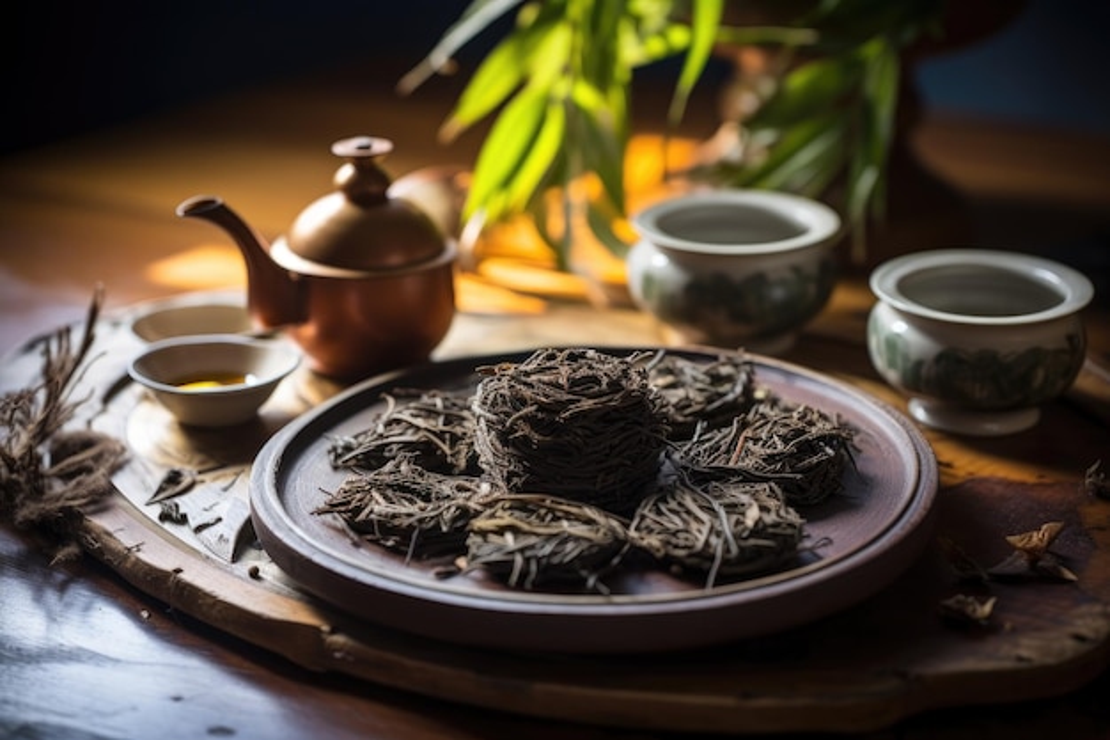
Input: Roughly how long would you say the clay serving tray is? Answer in centimetres. Roughly is fine.
Output: roughly 24 centimeters
Input: Does the teapot lid measure less than 10 centimeters from side to side?
Output: yes
Input: width of the teapot? Answer in centimetres. Roughly is fine.
Output: roughly 13 centimeters
Input: the small ceramic bowl located at (977, 336) broader than 5 centimeters
Output: yes
